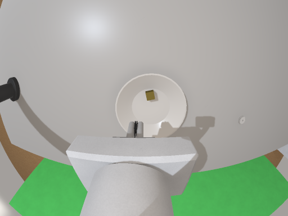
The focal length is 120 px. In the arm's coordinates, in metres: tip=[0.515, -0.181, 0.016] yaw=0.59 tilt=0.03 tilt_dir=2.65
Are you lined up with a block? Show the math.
Block: at (150, 95)
Spot straight below the gripper: (140, 102)
Error right in the picture ~ 0.022 m
Error up in the picture ~ 0.019 m
Picture right, in the arm's axes = (cos(yaw), sin(yaw)) = (cos(0.59), sin(0.59)) = (0.831, 0.556)
Picture up, in the arm's axes = (-sin(yaw), cos(yaw)) = (-0.556, 0.831)
Move = error right * picture right + error up * picture up = 0.022 * (0.831, 0.556) + 0.019 * (-0.556, 0.831) = (0.008, 0.028) m
New position = tip + move = (0.515, -0.181) + (0.008, 0.028) = (0.523, -0.153) m
Length of the move = sqrt(0.008**2 + 0.028**2) = 0.029 m
Lined up (within 0.02 m)? 0.029 >= 0.02, so no
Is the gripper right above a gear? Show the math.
Gear: at (241, 119)
Spot straight below the gripper: (140, 102)
Error right in the picture ~ 0.299 m
Error up in the picture ~ -0.051 m
Picture right, in the arm's axes = (cos(yaw), sin(yaw)) = (cos(0.59), sin(0.59)) = (0.831, 0.556)
Picture up, in the arm's axes = (-sin(yaw), cos(yaw)) = (-0.556, 0.831)
Move = error right * picture right + error up * picture up = 0.299 * (0.831, 0.556) + (-0.051) * (-0.556, 0.831) = (0.277, 0.124) m
New position = tip + move = (0.515, -0.181) + (0.277, 0.124) = (0.792, -0.057) m
Length of the move = sqrt(0.277**2 + 0.124**2) = 0.303 m
Lined up (within 0.02 m)? 0.303 >= 0.02, so no
